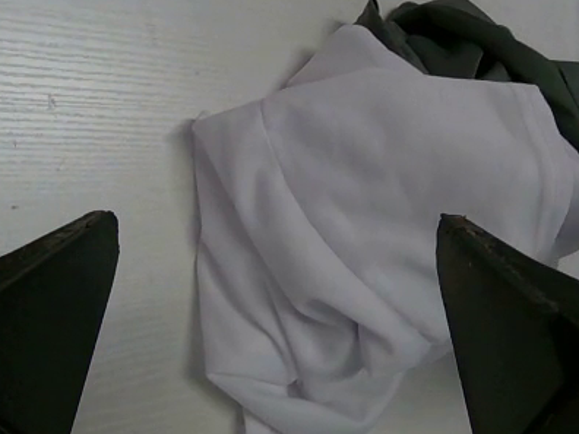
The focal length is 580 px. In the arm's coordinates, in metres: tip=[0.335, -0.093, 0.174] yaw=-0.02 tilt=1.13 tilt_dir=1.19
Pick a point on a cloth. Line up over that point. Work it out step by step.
Cloth: at (326, 179)
Going straight down, the gripper lands at: (89, 231)
Gap right in the image: about 0.092 m
Gap up in the image: about 0.026 m
Image right, in the arm's axes = (cos(yaw), sin(yaw)) = (cos(-0.02), sin(-0.02)) = (1.000, -0.020)
Image up, in the arm's axes = (-sin(yaw), cos(yaw)) = (0.020, 1.000)
Move = gap right * image right + gap up * image up = 0.092 * (1.000, -0.020) + 0.026 * (0.020, 1.000) = (0.093, 0.024) m
Goal = tip + move = (0.335, -0.093) + (0.093, 0.024) = (0.428, -0.069) m
Distance to move = sqrt(0.093^2 + 0.024^2) = 0.096 m
Already lined up (within 0.02 m)? 0.096 >= 0.02, so no
